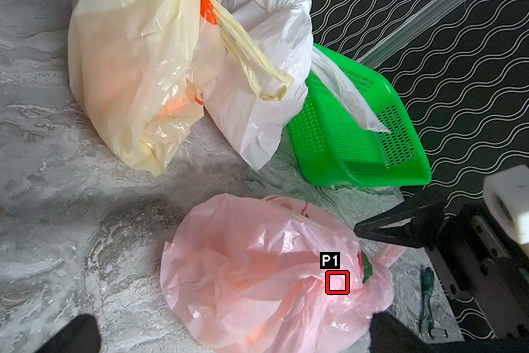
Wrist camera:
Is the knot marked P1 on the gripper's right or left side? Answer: right
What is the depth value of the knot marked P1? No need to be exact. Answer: 8in
